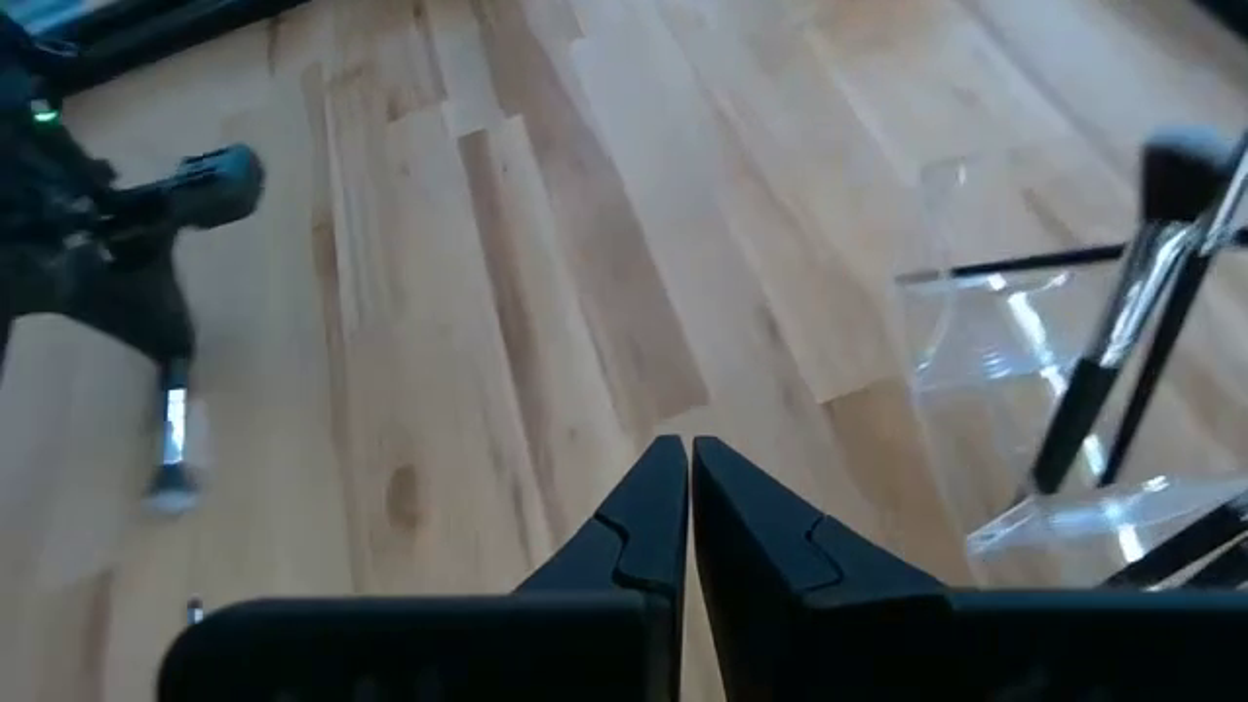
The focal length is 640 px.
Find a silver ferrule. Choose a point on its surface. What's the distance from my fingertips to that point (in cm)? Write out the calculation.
Where the fingertips would meet: pixel (698, 458), depth ~ 10.9 cm
Silver ferrule: pixel (1159, 246), depth ~ 18.7 cm
Forward = object depth - fingertip depth = 18.7 - 10.9 = 7.8 cm
Right of the fingertips ~ 14.5 cm
Down from the fingertips ~ -5.0 cm
Distance = sqrt(forward**2 + right**2 + down**2) = sqrt(7.8**2 + 14.5**2 + (-5.0)**2) = 17.2 cm
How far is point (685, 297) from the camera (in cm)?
31.9
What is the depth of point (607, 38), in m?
0.42
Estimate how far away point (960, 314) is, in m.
0.29
